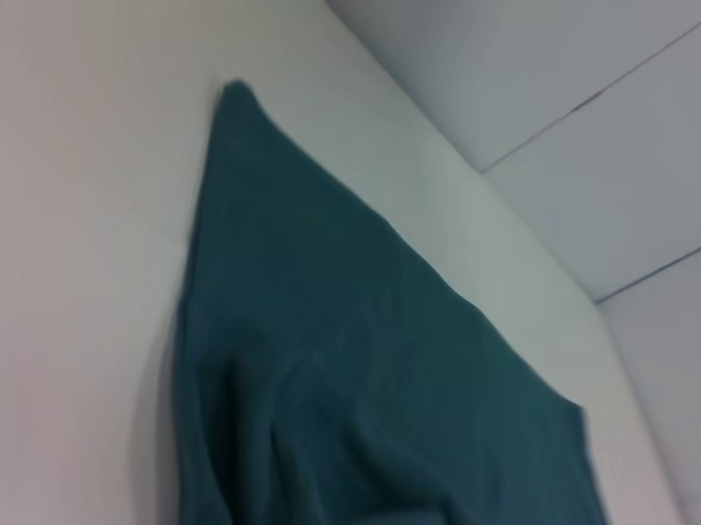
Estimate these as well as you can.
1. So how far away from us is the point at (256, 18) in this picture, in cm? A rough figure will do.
60
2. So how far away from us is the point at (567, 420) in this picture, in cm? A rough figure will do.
69
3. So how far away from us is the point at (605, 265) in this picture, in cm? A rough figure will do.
110
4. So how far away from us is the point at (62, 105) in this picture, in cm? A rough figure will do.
33
